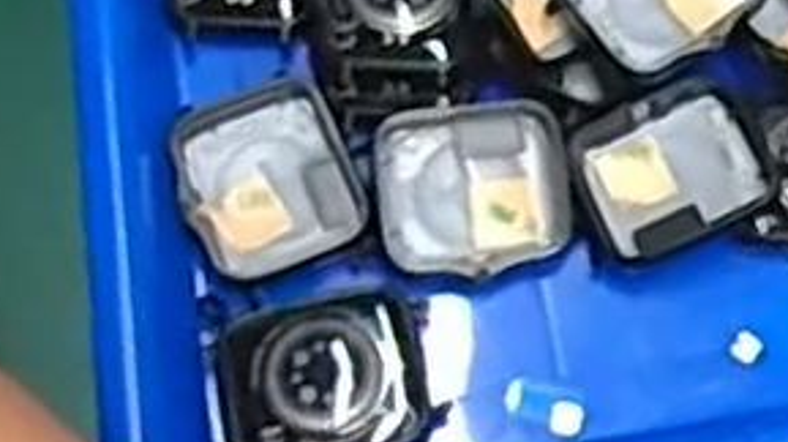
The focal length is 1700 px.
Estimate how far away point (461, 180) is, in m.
0.378
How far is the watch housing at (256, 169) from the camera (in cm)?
38.3
